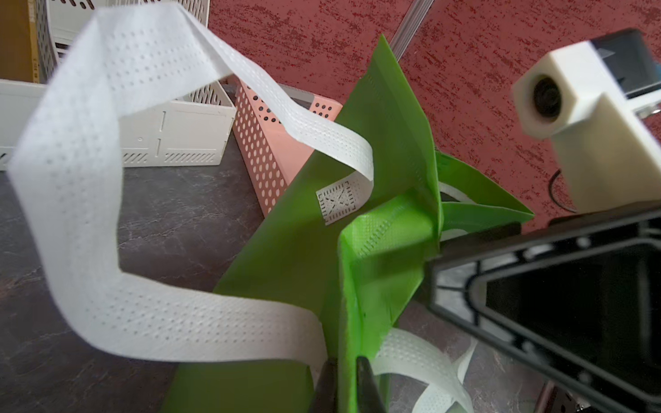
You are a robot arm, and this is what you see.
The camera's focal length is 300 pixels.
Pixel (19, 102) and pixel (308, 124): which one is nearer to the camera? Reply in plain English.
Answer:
Of pixel (19, 102) and pixel (308, 124), the camera is closer to pixel (308, 124).
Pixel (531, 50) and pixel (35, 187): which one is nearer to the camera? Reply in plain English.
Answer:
Of pixel (531, 50) and pixel (35, 187), the camera is closer to pixel (35, 187).
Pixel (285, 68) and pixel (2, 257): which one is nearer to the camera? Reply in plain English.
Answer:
Of pixel (285, 68) and pixel (2, 257), the camera is closer to pixel (2, 257).
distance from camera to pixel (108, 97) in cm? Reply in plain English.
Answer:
In this image, the depth of pixel (108, 97) is roughly 7.9 centimetres.
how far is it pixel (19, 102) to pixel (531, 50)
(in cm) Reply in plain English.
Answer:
The distance of pixel (19, 102) from pixel (531, 50) is about 80.7 centimetres.
